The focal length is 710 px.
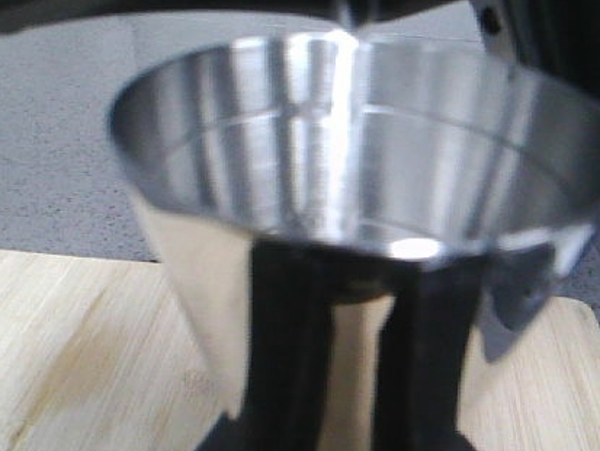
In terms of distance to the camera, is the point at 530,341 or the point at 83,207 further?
the point at 83,207

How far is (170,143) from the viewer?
8.0cm

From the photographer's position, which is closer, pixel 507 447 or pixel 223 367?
pixel 223 367

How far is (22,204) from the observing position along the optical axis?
39.8 centimetres

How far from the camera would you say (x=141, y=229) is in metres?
0.380

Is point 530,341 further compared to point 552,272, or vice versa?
point 530,341

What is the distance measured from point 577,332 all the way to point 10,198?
300 millimetres

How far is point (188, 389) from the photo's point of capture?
0.830 feet

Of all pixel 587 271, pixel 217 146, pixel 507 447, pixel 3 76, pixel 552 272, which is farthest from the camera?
pixel 3 76

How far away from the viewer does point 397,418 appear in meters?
0.062

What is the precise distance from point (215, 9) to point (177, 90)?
2.3 centimetres

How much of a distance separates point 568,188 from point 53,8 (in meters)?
0.062

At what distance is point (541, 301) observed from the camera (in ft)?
0.207

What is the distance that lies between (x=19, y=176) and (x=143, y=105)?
14.93 inches

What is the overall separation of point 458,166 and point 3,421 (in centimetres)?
19.8

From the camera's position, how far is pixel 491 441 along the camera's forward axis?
0.238 m

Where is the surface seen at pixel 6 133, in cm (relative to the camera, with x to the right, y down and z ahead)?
(-18.9, -6.0, 47.6)

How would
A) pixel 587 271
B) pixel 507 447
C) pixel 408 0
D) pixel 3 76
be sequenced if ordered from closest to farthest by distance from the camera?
pixel 408 0 < pixel 507 447 < pixel 587 271 < pixel 3 76

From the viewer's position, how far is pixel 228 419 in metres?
0.086

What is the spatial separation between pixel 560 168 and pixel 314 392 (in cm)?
4.4

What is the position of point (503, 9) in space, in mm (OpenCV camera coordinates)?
(33, -35, 114)

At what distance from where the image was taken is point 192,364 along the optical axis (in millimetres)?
263

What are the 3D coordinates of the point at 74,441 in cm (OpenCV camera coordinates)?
(-7.1, 6.8, 23.3)
